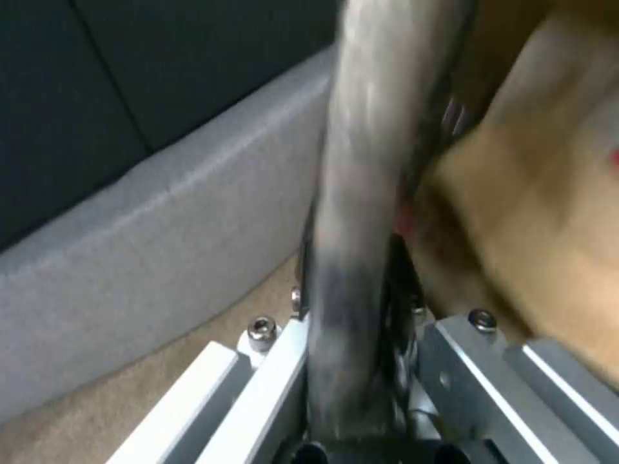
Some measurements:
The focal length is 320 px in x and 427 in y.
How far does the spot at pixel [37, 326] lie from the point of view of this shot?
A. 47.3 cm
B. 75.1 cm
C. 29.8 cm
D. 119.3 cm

C.

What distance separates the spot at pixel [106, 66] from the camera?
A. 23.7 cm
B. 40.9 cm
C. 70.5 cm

A.

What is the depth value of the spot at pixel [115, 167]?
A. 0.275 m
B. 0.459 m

A.

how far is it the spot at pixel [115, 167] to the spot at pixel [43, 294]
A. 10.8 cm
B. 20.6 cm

A.

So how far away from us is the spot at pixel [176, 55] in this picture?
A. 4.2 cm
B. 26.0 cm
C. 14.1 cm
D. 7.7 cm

B.

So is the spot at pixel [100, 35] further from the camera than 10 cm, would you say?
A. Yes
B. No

A.

